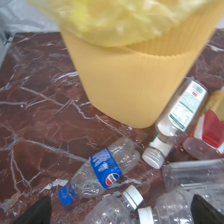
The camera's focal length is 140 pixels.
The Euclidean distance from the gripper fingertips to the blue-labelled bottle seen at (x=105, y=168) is 0.158 m.
